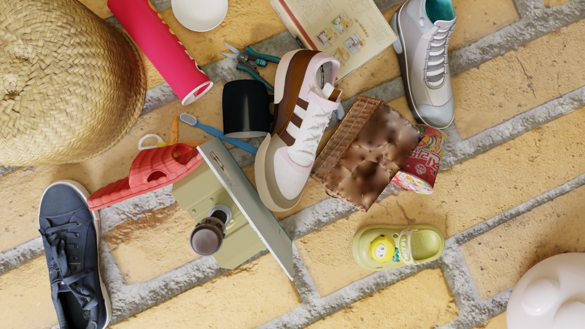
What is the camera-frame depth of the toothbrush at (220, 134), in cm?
80.0
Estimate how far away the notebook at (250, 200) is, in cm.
72.2
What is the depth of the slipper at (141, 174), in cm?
74.1
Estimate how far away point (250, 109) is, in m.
0.73
